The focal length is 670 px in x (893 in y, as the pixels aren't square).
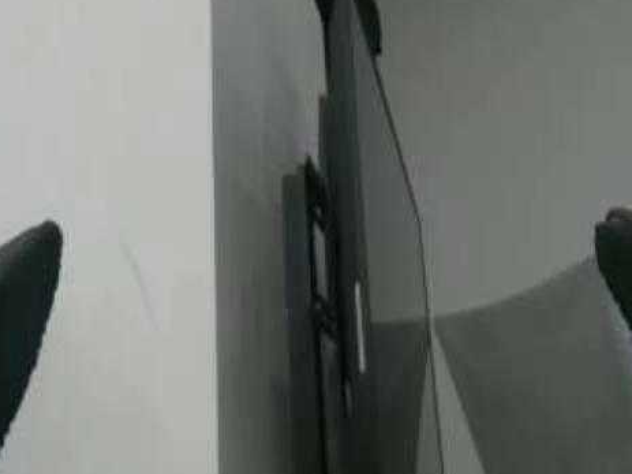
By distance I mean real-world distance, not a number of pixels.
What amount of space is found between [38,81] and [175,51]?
0.807 feet

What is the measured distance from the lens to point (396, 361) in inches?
37.09

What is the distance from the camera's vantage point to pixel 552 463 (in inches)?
65.70

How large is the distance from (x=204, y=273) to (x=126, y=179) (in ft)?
0.539

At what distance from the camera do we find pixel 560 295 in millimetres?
1465

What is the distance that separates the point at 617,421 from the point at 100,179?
1.146 metres

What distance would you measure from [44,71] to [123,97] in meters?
0.162

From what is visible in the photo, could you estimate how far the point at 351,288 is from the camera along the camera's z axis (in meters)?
0.773

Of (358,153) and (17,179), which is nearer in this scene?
(358,153)

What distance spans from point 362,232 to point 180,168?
0.281 m

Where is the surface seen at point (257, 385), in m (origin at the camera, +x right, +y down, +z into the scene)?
(-0.090, 0.165, 1.000)

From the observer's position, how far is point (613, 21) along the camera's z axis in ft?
8.749

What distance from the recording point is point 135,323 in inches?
35.45

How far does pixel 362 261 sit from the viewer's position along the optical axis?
76.9 cm

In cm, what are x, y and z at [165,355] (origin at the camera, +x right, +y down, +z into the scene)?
(-20.1, 11.8, 88.4)

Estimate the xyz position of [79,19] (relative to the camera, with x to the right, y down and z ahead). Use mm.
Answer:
(-369, -254, 998)

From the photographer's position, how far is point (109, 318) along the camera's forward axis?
2.996ft

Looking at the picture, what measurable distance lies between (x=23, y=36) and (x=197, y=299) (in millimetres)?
467

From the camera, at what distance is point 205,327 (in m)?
0.870
